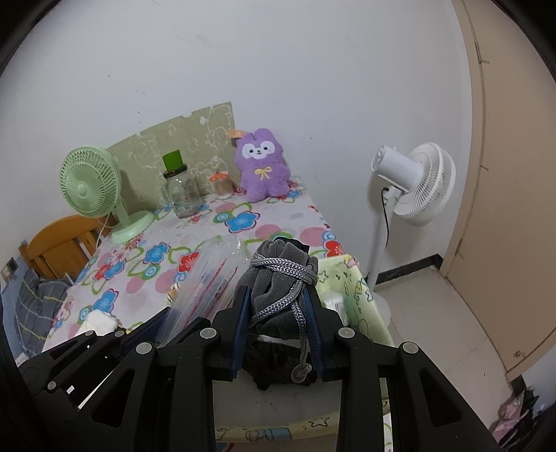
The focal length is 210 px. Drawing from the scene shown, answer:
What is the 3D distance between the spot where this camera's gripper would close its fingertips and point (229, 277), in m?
0.04

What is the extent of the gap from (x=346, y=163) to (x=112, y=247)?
840mm

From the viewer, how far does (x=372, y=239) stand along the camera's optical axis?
2.999 feet

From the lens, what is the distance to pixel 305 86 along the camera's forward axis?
53.9 cm

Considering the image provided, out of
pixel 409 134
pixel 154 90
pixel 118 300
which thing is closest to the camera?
pixel 118 300

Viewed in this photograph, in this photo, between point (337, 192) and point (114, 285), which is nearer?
point (114, 285)

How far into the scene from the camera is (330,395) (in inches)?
6.68

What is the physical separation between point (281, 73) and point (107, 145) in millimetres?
636

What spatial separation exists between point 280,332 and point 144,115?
0.74m

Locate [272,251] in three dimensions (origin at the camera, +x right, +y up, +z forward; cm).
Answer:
(-0.2, -0.8, 12.3)

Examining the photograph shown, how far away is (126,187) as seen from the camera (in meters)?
0.63

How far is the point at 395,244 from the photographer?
0.98 metres

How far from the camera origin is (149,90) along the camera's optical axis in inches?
18.30

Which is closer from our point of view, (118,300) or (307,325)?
(307,325)

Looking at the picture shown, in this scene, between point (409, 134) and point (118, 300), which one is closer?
point (118, 300)

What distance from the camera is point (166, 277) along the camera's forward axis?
37.8 cm

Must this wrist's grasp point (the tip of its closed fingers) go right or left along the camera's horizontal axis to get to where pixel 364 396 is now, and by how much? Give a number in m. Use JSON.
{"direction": "right", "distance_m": 0.025}

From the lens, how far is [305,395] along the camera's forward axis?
17.6 cm

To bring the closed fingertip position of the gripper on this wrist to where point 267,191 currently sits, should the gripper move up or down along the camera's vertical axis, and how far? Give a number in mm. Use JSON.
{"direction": "up", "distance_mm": 163}

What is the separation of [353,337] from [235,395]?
0.617 ft

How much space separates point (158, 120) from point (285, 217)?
0.52 metres

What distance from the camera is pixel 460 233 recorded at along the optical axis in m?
0.86

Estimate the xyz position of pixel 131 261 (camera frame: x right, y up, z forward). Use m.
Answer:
(-0.365, -0.058, 0.448)

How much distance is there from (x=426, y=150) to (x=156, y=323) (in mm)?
775

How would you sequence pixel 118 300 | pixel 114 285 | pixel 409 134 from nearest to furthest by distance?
pixel 118 300, pixel 114 285, pixel 409 134

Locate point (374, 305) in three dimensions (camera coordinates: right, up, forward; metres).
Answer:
(0.080, -0.055, 0.155)

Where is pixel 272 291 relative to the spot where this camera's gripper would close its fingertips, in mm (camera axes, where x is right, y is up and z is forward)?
(-3, 8, -18)
